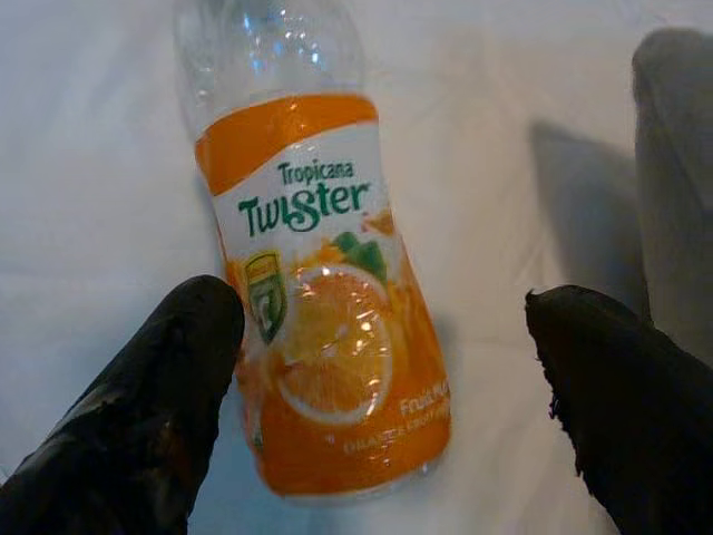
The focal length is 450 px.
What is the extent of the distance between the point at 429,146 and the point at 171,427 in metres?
0.155

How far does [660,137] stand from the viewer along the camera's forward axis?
13.8 centimetres

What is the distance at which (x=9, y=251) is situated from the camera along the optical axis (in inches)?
5.65

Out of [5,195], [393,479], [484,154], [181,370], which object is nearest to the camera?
[181,370]

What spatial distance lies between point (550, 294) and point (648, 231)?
78 millimetres

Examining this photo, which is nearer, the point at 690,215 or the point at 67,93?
the point at 690,215

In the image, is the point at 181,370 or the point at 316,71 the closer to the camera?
the point at 181,370

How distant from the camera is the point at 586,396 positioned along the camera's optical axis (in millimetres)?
79

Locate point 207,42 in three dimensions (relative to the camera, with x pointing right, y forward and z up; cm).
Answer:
(-5.4, 16.3, 7.9)

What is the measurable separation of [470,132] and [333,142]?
0.093 meters

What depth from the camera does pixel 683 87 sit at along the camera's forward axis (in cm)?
13.6

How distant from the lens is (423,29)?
20.1cm

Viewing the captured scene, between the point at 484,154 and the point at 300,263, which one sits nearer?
the point at 300,263

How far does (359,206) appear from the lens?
0.125 meters

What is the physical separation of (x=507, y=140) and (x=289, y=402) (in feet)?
0.489

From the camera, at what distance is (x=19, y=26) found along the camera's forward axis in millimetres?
154

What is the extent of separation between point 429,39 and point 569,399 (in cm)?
17.1

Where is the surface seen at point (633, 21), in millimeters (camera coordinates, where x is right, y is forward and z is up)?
(148, 241, 129)

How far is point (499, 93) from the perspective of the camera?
0.673ft

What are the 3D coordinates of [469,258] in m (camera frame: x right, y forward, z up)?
(0.045, 0.181, 0.002)

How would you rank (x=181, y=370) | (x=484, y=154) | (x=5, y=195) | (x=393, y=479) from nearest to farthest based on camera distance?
(x=181, y=370) → (x=393, y=479) → (x=5, y=195) → (x=484, y=154)

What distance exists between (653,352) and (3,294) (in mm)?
174

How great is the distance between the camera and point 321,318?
0.117m
